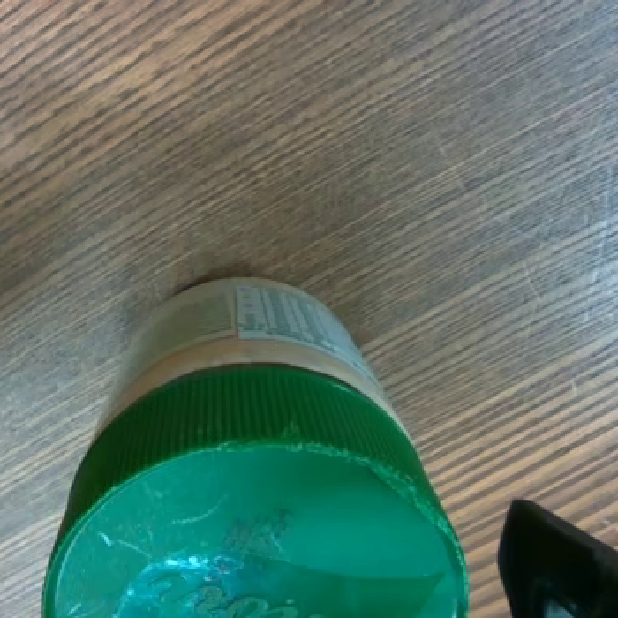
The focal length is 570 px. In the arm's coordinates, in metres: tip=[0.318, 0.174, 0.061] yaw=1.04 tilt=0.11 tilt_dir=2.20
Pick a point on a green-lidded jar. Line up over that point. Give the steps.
Green-lidded jar: at (256, 523)
Where the gripper would land: (243, 526)
Error right in the image: about 0.002 m
Error up in the image: about 0.009 m
Image right, in the arm's axes = (cos(yaw), sin(yaw)) = (cos(1.04), sin(1.04)) = (0.506, 0.862)
Image up, in the arm's axes = (-sin(yaw), cos(yaw)) = (-0.862, 0.506)
Move = error right * image right + error up * image up = 0.002 * (0.506, 0.862) + 0.009 * (-0.862, 0.506) = (-0.007, 0.006) m
Goal = tip + move = (0.318, 0.174) + (-0.007, 0.006) = (0.311, 0.180) m
Length of the move = sqrt((-0.007)^2 + 0.006^2) = 0.009 m
Already lined up (within 0.02 m)? 0.009 < 0.02, so yes
